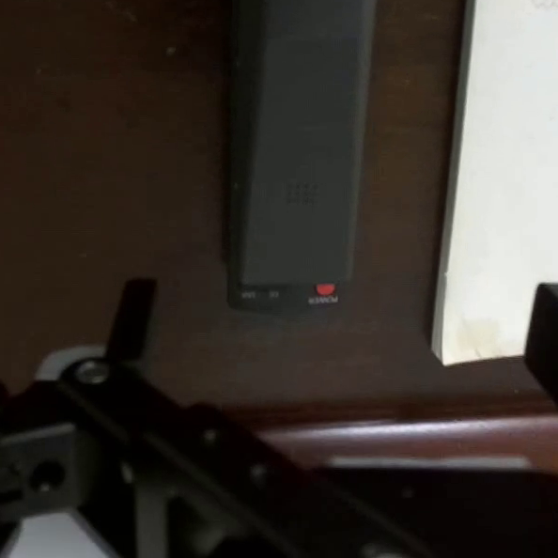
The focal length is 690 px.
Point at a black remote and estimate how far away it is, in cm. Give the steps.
Position in the image: (305, 98)
Edges: (229, 93), (367, 97)
Apparent span = sqrt((367 - 229)**2 + (97 - 93)**2) = 138 px
Actual span ~ 5.1 cm
Depth = focal length * actual span / apparent span = 690 * 5.1 / 138 = 25.5 cm
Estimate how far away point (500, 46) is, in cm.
26.9
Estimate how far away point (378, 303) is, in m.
0.326
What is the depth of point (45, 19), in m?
0.262
